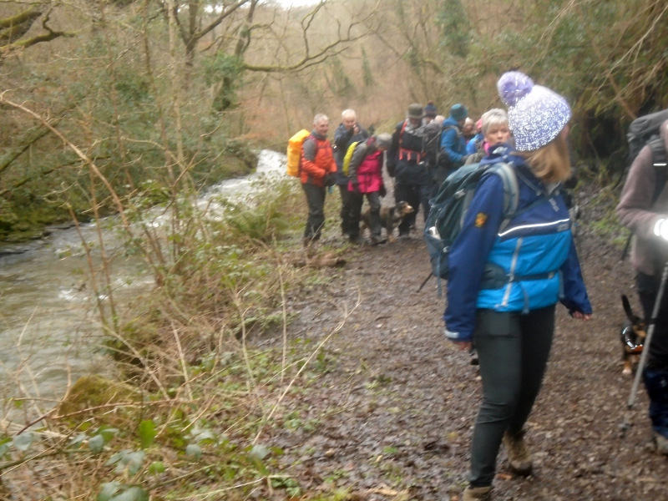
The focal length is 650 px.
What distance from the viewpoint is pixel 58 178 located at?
53.0 ft

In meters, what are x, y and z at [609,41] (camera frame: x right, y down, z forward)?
(4.17, -3.16, 9.84)

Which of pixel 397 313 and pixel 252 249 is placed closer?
pixel 397 313

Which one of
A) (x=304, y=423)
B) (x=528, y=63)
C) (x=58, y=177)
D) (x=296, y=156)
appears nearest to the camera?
(x=304, y=423)

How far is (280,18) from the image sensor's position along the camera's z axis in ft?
69.8

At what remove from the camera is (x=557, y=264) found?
10.4ft

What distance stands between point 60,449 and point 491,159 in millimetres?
2729

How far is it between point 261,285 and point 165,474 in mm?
4551

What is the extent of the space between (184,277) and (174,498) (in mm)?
5074

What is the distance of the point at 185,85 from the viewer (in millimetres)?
13828

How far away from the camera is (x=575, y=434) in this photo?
4223mm

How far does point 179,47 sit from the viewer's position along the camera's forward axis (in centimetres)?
1340

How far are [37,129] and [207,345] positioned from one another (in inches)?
409

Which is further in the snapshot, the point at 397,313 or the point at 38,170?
the point at 38,170

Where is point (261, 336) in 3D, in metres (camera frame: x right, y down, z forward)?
(-0.85, 1.02, 7.66)

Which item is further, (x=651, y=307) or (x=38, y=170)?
(x=38, y=170)

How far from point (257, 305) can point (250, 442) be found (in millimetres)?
3507

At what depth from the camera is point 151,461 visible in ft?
13.2

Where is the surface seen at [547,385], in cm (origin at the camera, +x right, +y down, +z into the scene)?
(167, 106, 509)

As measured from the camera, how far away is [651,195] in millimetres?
3443

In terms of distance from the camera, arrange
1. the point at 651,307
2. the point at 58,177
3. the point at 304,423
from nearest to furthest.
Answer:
the point at 651,307
the point at 304,423
the point at 58,177

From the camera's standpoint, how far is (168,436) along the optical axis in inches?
165

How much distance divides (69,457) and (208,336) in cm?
332
